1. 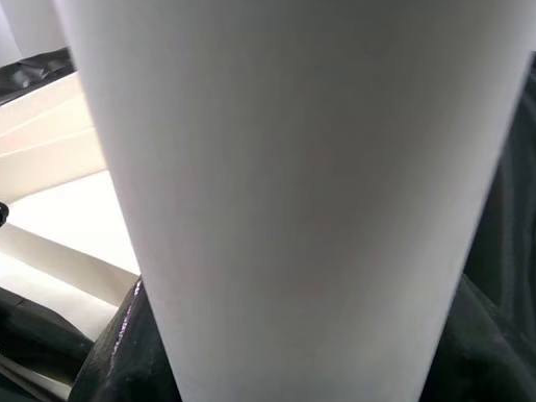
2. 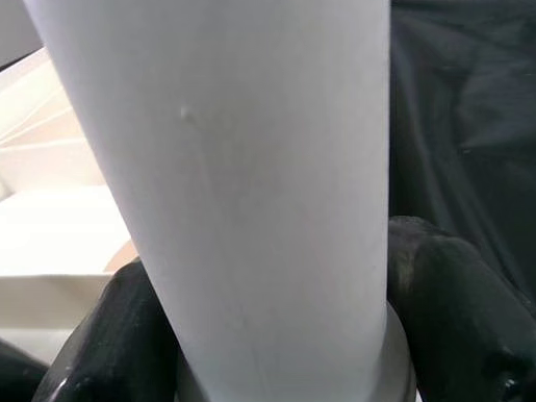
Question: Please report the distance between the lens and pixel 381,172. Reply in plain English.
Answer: 5.6 cm.

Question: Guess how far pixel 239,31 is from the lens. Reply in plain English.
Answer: I'd estimate 5.0 cm.

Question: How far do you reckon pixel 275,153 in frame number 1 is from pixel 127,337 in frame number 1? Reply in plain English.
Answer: About 3.5 cm apart.

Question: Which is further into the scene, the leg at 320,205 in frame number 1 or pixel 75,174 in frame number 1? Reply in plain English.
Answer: That's pixel 75,174 in frame number 1.

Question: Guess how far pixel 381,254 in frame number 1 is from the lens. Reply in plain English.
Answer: 5.8 cm or so.

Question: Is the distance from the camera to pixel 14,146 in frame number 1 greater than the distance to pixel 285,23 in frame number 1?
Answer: yes

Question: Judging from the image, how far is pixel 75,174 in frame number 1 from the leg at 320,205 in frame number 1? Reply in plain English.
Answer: roughly 32.6 cm

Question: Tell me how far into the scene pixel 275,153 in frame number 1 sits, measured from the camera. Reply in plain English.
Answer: I'd estimate 5.0 cm.

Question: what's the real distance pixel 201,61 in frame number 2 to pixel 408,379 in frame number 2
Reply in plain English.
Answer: Best guess: 5.7 cm.

